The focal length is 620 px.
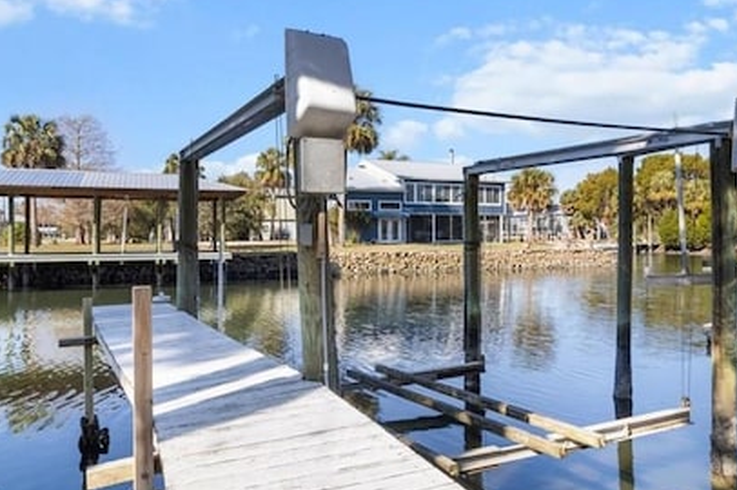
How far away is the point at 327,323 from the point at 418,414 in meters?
4.55

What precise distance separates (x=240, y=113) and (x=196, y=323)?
335 cm

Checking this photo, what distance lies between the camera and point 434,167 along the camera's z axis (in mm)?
48194

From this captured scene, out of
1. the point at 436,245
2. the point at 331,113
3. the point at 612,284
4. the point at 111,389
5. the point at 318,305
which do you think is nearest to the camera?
the point at 331,113

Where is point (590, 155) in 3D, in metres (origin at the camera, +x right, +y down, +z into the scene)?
(2.96, -1.20, 8.39)

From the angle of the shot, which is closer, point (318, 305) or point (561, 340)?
point (318, 305)

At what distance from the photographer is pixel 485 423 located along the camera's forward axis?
6.47 meters

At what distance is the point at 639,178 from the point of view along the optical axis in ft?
167

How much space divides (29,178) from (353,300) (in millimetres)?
13924

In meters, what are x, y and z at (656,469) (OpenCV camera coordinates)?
(3.41, 2.66, 7.47)

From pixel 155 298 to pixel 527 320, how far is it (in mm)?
11882

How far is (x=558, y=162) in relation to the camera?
897 cm

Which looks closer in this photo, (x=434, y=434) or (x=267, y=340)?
(x=434, y=434)

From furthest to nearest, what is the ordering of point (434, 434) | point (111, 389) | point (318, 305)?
point (111, 389)
point (434, 434)
point (318, 305)

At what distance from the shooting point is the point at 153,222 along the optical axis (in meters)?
42.0

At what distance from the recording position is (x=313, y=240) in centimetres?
554

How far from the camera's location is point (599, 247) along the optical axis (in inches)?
1941

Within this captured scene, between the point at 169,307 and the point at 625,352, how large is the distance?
7232 millimetres

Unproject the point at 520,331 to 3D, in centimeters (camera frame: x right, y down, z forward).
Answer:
(419, 238, 1736)

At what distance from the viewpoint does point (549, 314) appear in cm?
2043

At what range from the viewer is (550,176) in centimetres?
5165

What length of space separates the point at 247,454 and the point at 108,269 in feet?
87.8

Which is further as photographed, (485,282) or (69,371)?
(485,282)
